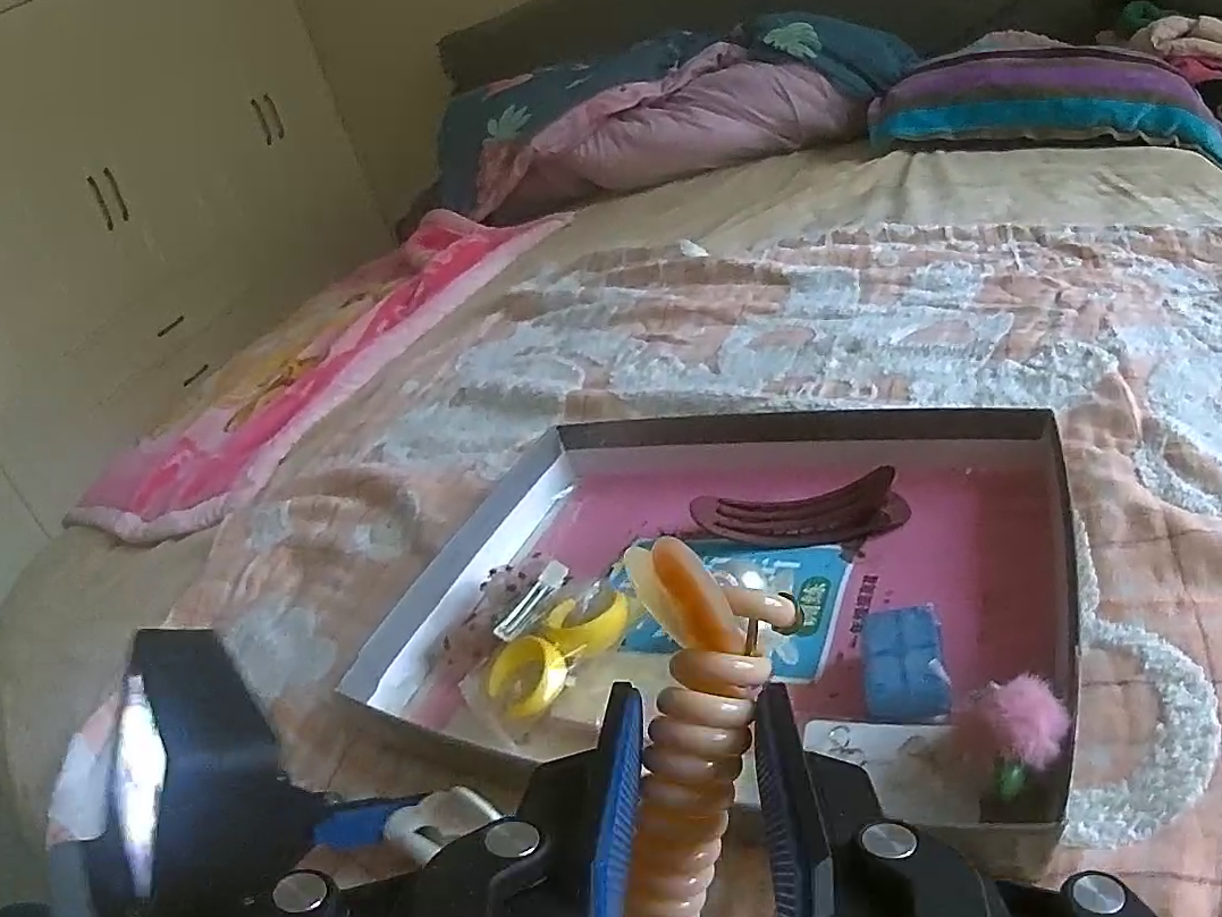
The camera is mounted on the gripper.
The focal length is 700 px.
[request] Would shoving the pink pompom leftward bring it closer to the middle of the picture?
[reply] Yes.
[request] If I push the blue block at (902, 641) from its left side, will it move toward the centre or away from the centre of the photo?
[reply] Away from the centre.
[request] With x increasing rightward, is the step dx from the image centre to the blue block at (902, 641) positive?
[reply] Yes.
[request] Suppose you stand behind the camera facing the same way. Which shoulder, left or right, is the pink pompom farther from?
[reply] Left.
